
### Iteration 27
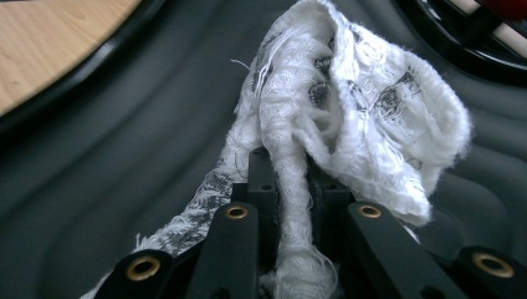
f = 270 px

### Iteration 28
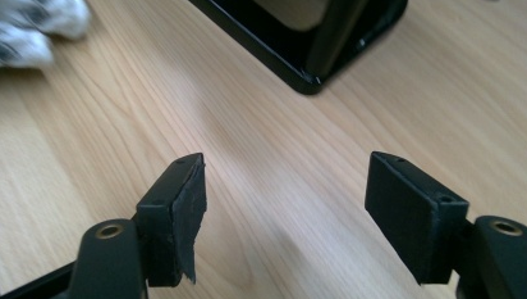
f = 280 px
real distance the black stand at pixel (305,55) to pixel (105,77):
0.119 metres.
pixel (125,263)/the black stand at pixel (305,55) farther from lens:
The black stand at pixel (305,55).
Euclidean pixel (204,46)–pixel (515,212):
0.220 metres.
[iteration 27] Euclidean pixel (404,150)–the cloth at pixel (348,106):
0.027 metres.
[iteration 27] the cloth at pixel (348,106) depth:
0.087 metres.
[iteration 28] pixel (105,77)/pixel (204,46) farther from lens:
Pixel (204,46).
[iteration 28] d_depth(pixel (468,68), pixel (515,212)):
0.062 metres.
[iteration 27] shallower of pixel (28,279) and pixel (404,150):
Pixel (404,150).
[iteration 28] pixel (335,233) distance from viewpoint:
0.139 metres.
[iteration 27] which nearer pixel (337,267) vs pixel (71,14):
Pixel (337,267).
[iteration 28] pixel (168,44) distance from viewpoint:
0.176 metres.
